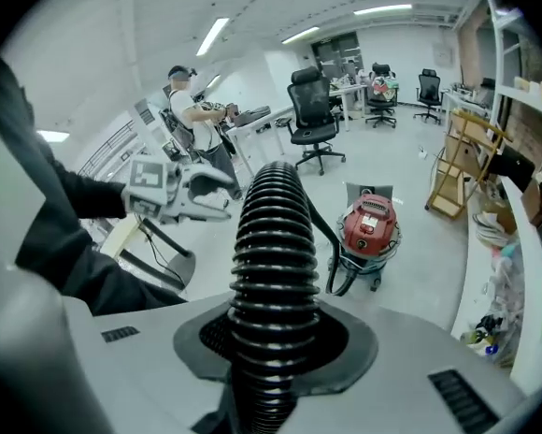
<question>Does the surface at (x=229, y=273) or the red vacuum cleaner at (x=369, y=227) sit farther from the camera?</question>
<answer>The surface at (x=229, y=273)</answer>
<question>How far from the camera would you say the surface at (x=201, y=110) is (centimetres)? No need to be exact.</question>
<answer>Approx. 106 cm</answer>
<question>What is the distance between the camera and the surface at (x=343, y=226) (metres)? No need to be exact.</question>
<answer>Approx. 0.65 m</answer>
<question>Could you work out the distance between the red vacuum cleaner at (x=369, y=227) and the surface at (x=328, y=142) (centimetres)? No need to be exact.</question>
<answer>Approx. 221 cm</answer>
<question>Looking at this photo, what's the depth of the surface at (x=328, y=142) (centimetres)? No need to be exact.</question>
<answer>Approx. 219 cm</answer>
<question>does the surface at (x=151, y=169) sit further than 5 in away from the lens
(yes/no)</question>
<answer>Yes</answer>
